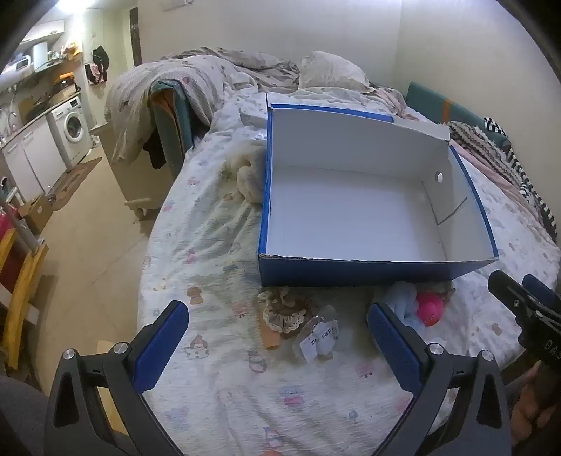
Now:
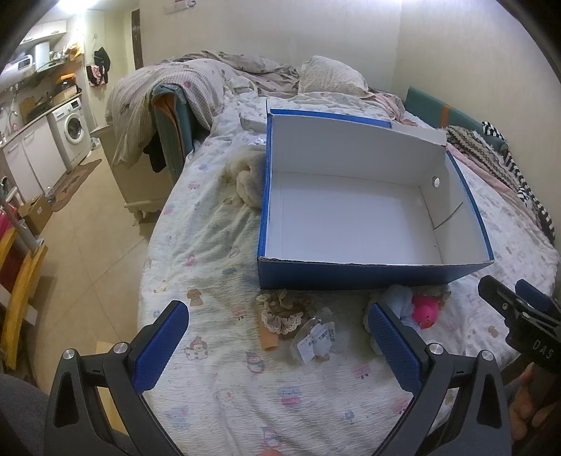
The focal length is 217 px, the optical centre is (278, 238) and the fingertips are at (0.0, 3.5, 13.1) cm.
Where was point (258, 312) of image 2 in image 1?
[260, 310]
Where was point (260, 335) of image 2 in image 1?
[261, 333]
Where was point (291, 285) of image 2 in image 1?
[294, 282]
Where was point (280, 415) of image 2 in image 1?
[282, 415]
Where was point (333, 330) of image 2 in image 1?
[336, 328]
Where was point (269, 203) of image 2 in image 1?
[270, 198]
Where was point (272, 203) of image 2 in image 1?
[273, 199]
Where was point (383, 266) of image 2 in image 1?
[388, 263]
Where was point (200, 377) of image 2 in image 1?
[200, 377]
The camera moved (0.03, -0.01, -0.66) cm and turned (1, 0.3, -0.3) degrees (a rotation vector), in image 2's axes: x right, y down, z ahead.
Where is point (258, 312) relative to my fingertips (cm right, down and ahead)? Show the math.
In image 1: (260, 310)
Lens distortion: small
With the camera's turn undone = (260, 310) rotated by (-1, -0.3, 0.3) degrees = (258, 314)
Disparity in y = 314 − 312 = 2 px, too small to triangulate
Depth ≈ 25.7 cm
Right of the camera ≈ -2.4 cm
Down from the camera ≈ 9.1 cm
From the fingertips = (right, down, depth) − fingertips = (-2.4, 9.1, 25.7) − (0.0, 3.5, 13.1) = (-2.4, 5.6, 12.6) cm
Between the fingers? no
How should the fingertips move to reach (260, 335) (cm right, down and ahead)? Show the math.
In image 1: (261, 333)
Lens distortion: small
With the camera's turn undone = (261, 333) rotated by (-1, -0.3, 0.3) degrees = (259, 337)
Disparity in y = 337 − 335 = 2 px, too small to triangulate
Depth ≈ 23.3 cm
Right of the camera ≈ -2.1 cm
Down from the camera ≈ 11.1 cm
From the fingertips = (right, down, depth) − fingertips = (-2.1, 11.1, 23.3) − (0.0, 3.5, 13.1) = (-2.1, 7.6, 10.2) cm
Between the fingers? no
